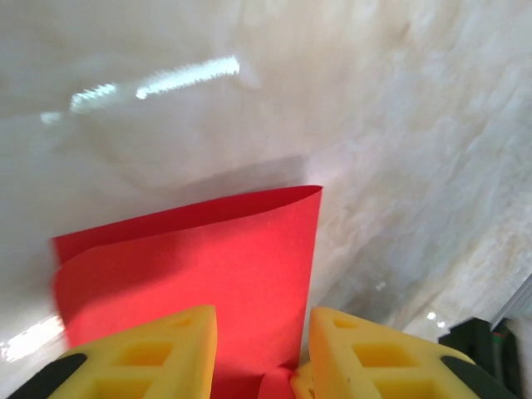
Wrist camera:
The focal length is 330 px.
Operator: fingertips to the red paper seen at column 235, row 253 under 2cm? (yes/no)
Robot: No.
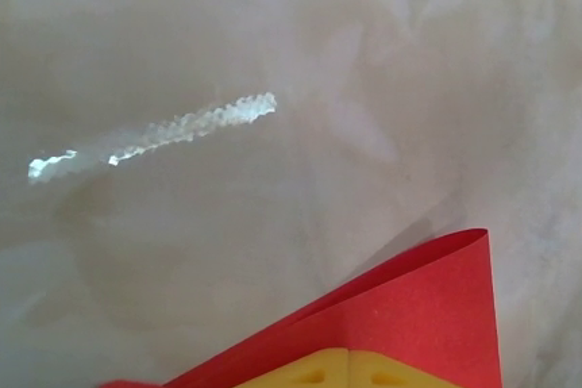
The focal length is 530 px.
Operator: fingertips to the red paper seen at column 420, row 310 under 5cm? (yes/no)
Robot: Yes.
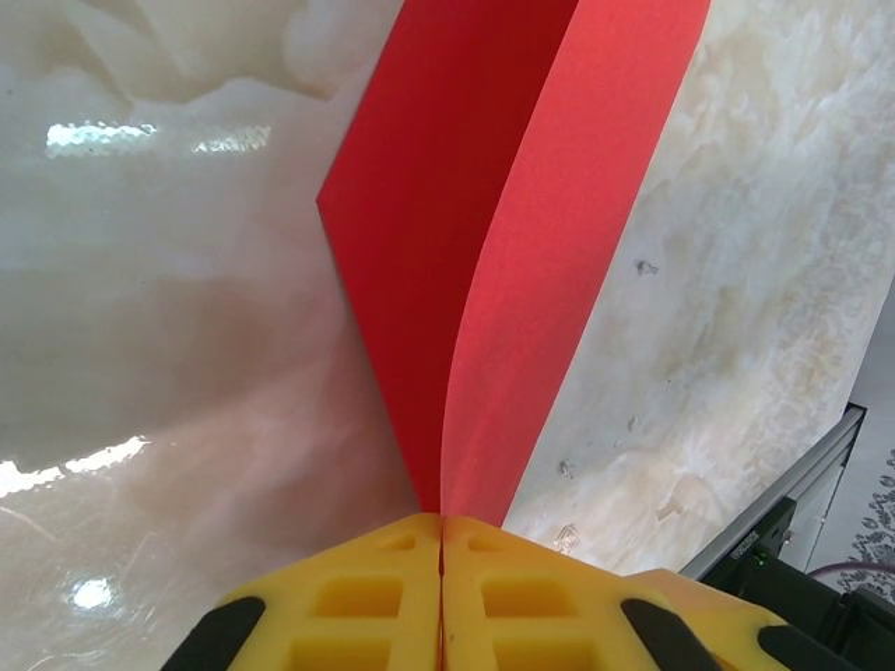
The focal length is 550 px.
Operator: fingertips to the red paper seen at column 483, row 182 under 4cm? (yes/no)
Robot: No.
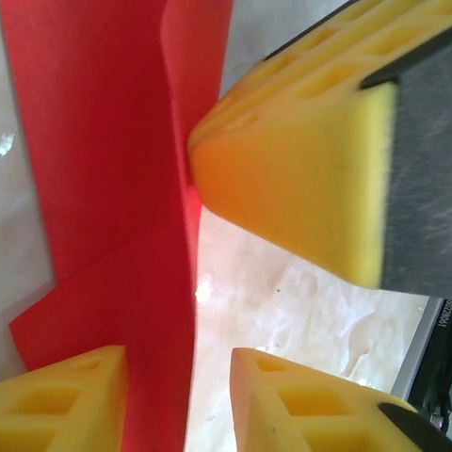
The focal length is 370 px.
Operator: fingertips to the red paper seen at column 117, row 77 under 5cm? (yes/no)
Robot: No.
